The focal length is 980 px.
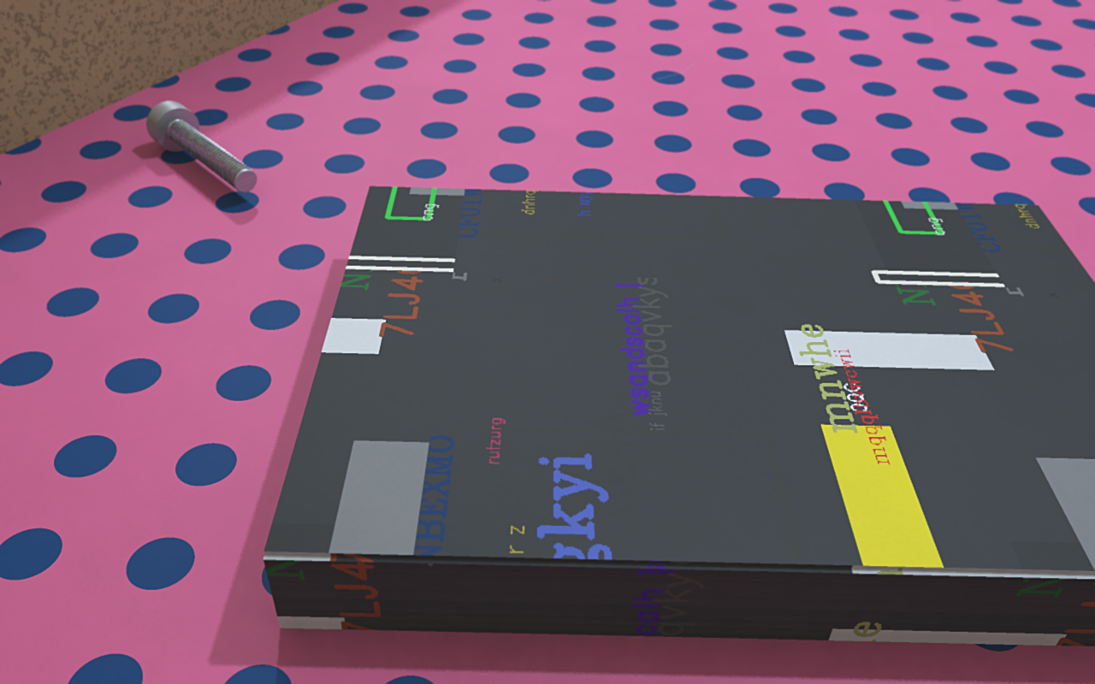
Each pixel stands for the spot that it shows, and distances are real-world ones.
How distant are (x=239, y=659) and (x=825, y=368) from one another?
0.14 metres

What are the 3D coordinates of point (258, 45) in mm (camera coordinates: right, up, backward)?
(-119, 122, -402)

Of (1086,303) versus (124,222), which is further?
(124,222)

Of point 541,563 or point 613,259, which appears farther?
point 613,259

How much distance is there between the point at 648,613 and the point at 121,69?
0.29 m

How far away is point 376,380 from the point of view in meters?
0.21

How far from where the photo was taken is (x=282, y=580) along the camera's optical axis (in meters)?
0.18

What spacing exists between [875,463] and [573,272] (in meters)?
0.09

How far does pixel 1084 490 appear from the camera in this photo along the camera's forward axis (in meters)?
0.19

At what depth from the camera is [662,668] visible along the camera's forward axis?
0.604 feet

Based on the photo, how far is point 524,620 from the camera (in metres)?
0.19

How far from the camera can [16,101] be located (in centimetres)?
32.5

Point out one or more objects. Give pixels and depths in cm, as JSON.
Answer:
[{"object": "bolt", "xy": [186, 137], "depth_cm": 31.8}]

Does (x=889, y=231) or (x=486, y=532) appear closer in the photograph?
(x=486, y=532)

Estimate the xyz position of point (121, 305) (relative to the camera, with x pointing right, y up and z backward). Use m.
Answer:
(-0.116, 0.010, -0.265)

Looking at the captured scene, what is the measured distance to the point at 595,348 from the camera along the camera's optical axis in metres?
0.22

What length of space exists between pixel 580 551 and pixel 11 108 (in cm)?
26.2

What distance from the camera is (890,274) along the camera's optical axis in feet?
0.82
